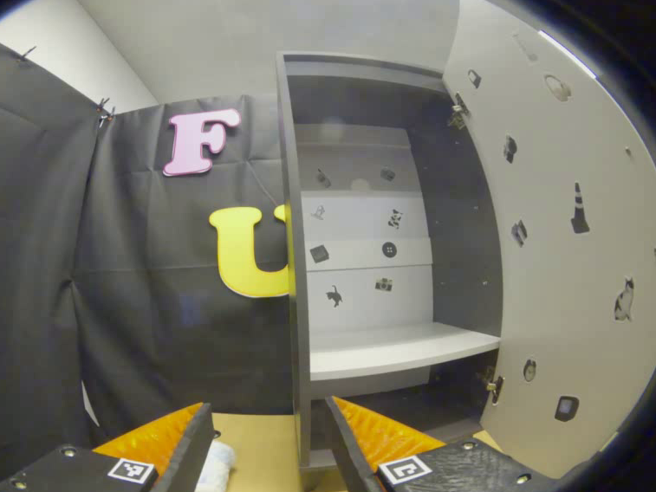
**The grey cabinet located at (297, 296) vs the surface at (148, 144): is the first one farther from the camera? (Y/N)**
N

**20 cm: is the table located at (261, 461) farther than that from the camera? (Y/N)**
Y

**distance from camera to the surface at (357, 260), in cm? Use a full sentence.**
The distance between the lens and the surface at (357, 260) is 72.2 cm.

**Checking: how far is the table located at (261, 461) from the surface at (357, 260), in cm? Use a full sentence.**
Taking depth into account, the table located at (261, 461) and the surface at (357, 260) are 65.3 cm apart.

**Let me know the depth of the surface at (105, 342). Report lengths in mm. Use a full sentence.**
The camera is separated from the surface at (105, 342) by 681 mm.

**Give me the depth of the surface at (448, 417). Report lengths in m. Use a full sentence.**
The distance between the lens and the surface at (448, 417) is 0.470 m.

